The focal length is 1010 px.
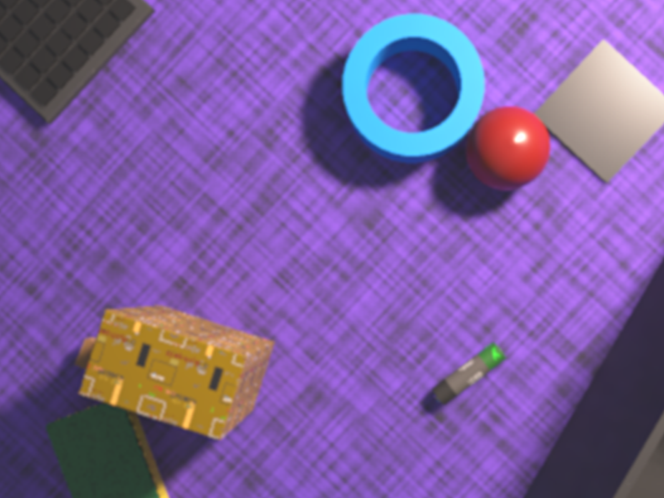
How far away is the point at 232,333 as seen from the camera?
0.807 m

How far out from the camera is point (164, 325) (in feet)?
2.332

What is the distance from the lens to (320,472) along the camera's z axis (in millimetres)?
843

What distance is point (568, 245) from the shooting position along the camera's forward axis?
0.838 m

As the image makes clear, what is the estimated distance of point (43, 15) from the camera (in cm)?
85.2

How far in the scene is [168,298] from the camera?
2.805 feet

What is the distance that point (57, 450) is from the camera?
82.6 centimetres

